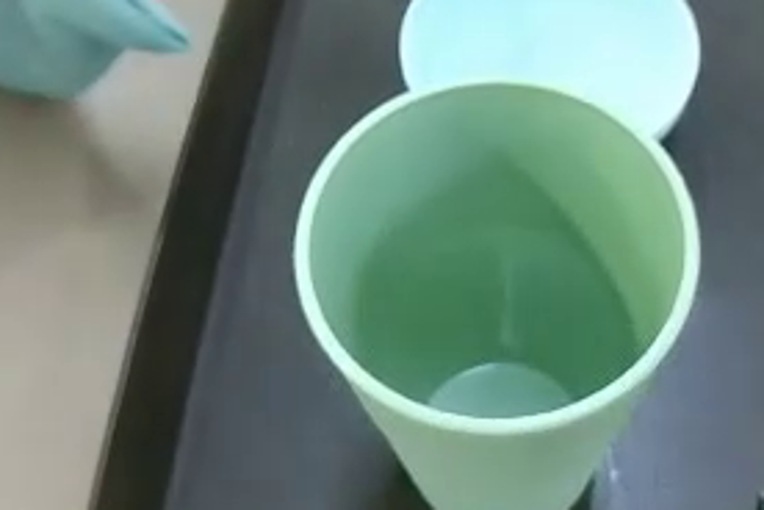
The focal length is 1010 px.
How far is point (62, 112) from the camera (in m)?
0.449
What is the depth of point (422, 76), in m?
0.373
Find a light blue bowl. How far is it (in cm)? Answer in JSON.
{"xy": [568, 12], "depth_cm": 38.6}
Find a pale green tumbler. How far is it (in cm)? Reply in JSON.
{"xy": [494, 239], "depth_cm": 28.9}
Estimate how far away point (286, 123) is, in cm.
43.3
